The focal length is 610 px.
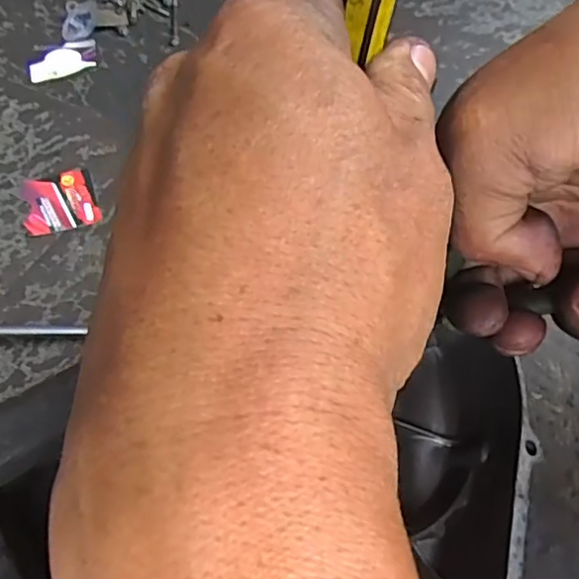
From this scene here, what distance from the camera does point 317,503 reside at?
0.077m

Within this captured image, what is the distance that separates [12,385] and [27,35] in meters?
0.434

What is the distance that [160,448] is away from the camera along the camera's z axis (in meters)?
0.082

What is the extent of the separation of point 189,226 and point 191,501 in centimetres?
4.3

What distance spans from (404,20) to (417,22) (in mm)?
16

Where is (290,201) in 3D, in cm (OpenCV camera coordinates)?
(0.0, -1.4, 10.0)

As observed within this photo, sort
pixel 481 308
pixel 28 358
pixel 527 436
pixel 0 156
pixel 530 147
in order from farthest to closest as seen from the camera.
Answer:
pixel 0 156 > pixel 28 358 > pixel 527 436 > pixel 481 308 > pixel 530 147

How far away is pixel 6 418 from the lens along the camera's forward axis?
28.6 cm

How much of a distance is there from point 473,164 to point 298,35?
0.238 feet

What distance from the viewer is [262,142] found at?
10.4 centimetres

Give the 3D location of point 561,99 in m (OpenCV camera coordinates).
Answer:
(0.069, -0.048, 0.156)

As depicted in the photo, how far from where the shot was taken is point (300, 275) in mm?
94

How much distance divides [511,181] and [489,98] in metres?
0.023

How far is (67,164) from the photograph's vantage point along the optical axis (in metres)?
0.572

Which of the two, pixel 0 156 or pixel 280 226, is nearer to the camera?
pixel 280 226

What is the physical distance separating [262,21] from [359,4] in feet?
0.123

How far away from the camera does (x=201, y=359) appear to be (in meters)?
0.087

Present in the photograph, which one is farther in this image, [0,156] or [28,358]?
[0,156]

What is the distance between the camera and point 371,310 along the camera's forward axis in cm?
9.7

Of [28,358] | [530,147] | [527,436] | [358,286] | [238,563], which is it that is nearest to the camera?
[238,563]

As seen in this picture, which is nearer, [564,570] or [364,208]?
[364,208]

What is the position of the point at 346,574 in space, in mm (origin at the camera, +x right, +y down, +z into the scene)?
(7, 35, 75)

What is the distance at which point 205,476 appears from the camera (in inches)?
3.09
